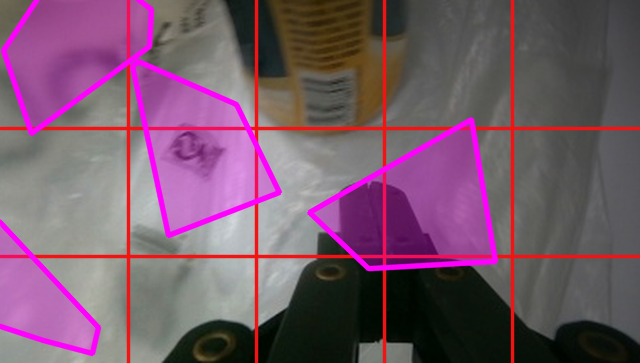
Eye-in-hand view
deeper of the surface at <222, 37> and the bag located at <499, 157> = the surface at <222, 37>
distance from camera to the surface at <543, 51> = 5.1 inches
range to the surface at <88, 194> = 4.7 inches
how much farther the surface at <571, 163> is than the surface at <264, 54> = 1.1 inches
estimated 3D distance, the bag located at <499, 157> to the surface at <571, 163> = 1.4 inches
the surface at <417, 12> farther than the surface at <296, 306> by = 3.3 inches
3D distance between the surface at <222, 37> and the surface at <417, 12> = 3.1 inches
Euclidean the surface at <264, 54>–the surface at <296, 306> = 2.7 inches
